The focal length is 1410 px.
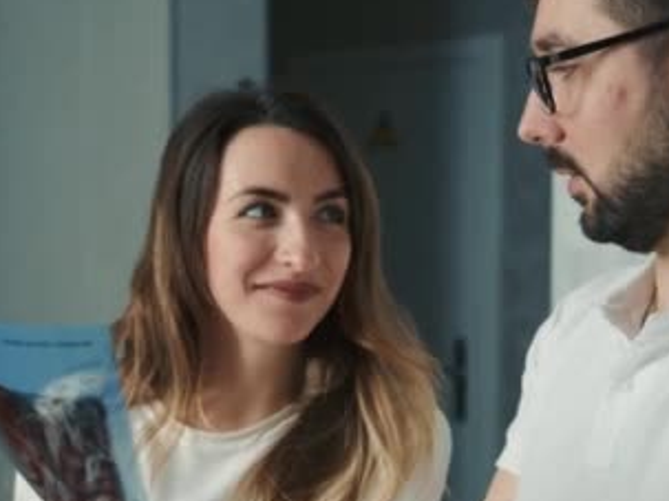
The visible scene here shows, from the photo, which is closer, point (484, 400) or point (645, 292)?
point (645, 292)

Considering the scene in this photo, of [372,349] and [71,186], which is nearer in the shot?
[372,349]

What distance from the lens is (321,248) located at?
6.15 feet

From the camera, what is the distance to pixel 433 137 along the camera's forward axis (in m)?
4.77

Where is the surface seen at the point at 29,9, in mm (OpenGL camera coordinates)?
(-707, 558, -3315)

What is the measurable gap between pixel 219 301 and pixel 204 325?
0.09m

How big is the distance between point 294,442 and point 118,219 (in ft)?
5.58

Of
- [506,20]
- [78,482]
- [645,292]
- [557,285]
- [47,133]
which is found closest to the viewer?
[78,482]

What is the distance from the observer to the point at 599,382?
4.31 ft

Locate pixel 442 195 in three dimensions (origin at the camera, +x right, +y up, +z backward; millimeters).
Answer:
(364, 185, -4729)

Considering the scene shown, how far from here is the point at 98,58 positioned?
340cm

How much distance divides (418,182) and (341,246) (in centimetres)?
291

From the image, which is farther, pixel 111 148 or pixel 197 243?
pixel 111 148

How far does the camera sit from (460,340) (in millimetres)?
4607

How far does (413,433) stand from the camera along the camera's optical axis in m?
1.83

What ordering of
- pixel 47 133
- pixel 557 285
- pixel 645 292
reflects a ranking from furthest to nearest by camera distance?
pixel 47 133 → pixel 557 285 → pixel 645 292

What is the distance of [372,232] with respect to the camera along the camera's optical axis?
1.97 meters

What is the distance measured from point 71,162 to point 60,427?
2.48 m

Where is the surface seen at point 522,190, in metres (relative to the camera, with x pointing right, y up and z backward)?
(0.60, 0.19, -4.48)

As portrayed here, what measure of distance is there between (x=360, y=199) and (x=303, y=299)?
0.18 metres

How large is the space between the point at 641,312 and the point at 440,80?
344cm

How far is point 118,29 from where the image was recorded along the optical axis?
342cm

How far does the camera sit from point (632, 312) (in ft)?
4.45
